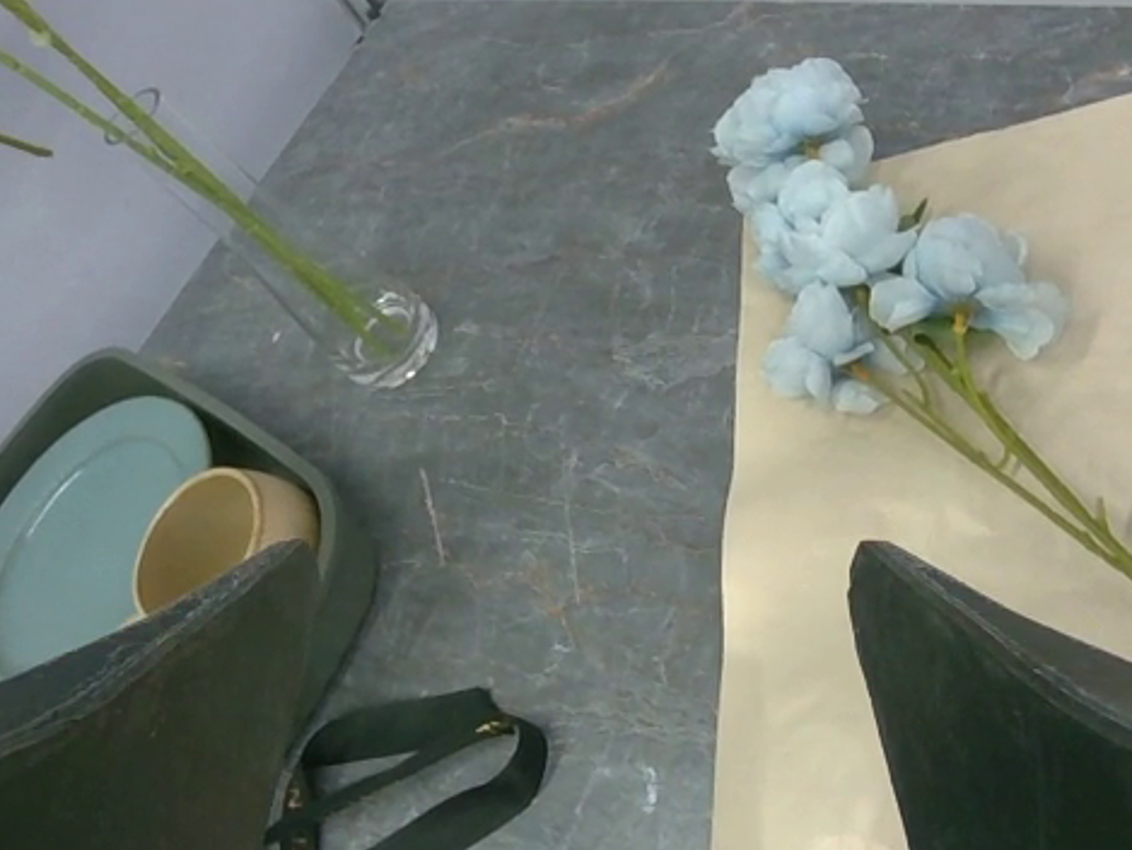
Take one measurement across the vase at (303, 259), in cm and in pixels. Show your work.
Real size ≈ 21.6 cm
Opposite edges: (136, 94), (416, 371)
Apparent size = √((416 - 136)² + (371 - 94)²) = 394 px
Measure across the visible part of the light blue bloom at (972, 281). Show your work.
Real size ≈ 6.8 cm
Opposite edges: (904, 267), (1067, 302)
Apparent size = √((1067 - 904)² + (302 - 267)²) = 167 px
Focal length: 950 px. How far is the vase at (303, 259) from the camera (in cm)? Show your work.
Depth = focal length · real size / apparent size = 950 · 21.6 / 394 = 52.1 cm
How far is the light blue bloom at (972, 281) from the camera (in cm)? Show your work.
Depth = focal length · real size / apparent size = 950 · 6.8 / 167 = 38.7 cm
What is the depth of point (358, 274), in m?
0.572
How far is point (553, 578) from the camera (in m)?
0.475
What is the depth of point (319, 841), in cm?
46.4
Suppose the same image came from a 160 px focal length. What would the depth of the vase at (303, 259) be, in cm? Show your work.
Depth = focal length · real size / apparent size = 160 · 21.6 / 394 = 8.8 cm
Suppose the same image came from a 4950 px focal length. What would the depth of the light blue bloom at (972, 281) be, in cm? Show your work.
Depth = focal length · real size / apparent size = 4950 · 6.8 / 167 = 201.6 cm
